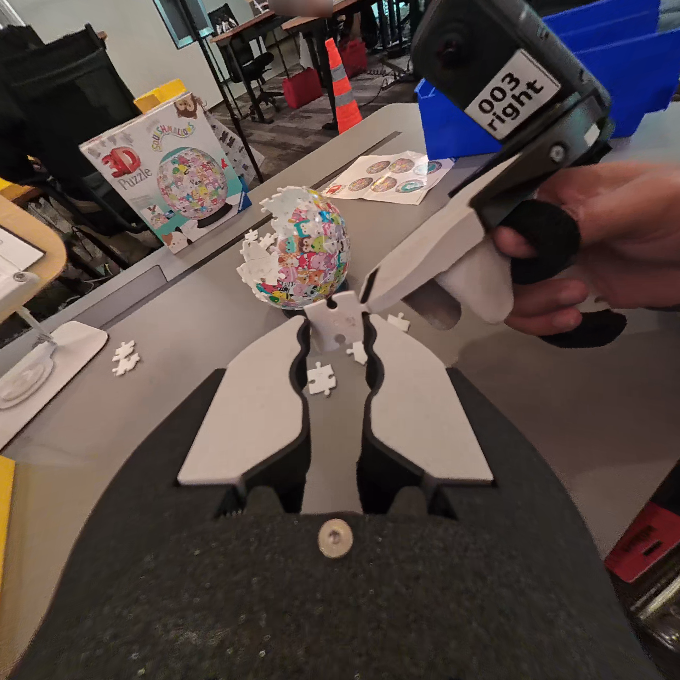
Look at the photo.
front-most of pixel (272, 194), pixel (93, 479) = Pixel (93, 479)
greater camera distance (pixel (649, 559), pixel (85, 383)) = Pixel (85, 383)
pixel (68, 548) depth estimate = 25.8 cm
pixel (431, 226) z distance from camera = 12.2 cm
